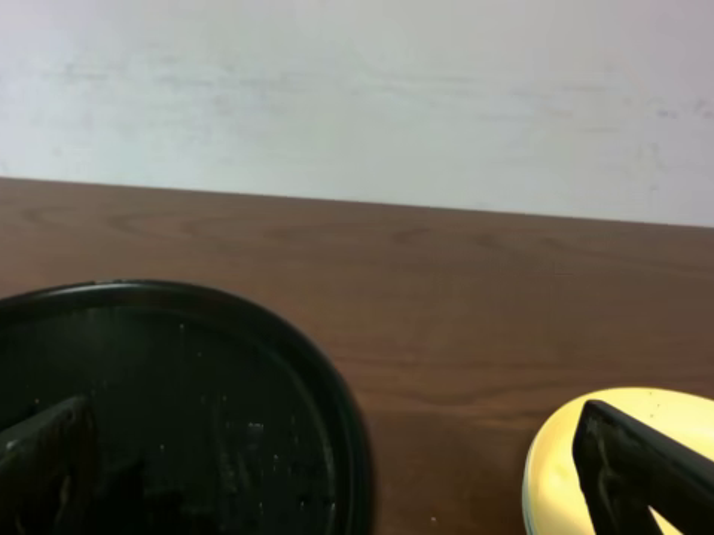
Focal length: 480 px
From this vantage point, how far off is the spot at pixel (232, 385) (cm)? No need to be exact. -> 30 centimeters
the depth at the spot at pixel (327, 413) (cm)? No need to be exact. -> 28 centimeters
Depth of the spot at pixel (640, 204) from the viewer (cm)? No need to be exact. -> 52 centimeters
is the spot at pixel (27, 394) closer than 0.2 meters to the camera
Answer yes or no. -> no
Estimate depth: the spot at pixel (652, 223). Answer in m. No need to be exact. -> 0.52 meters
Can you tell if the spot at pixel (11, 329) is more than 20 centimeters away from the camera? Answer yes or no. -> yes
